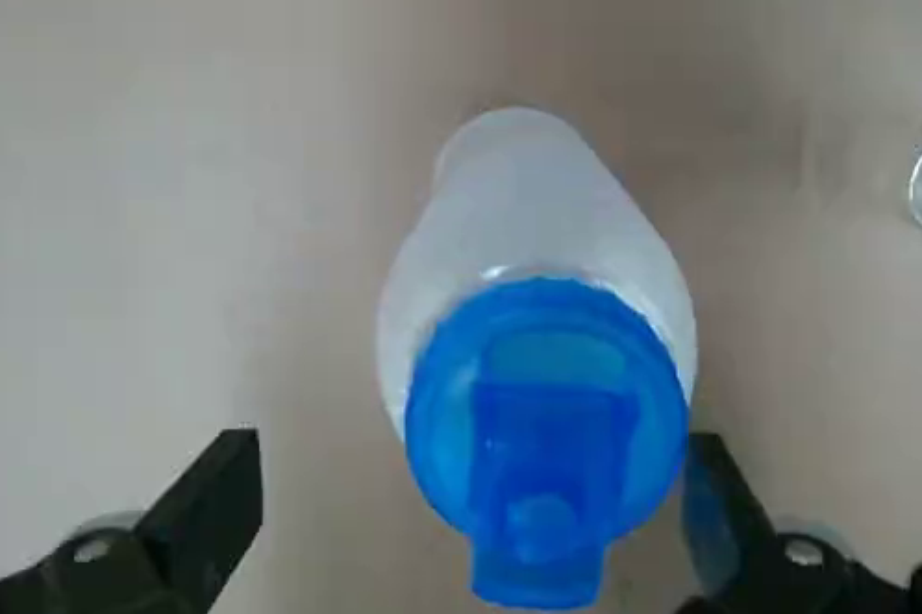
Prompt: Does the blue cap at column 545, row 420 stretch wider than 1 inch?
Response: Yep

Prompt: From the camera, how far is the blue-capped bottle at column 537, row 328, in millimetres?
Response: 131 millimetres

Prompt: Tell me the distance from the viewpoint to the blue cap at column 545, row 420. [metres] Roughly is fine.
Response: 0.13 metres

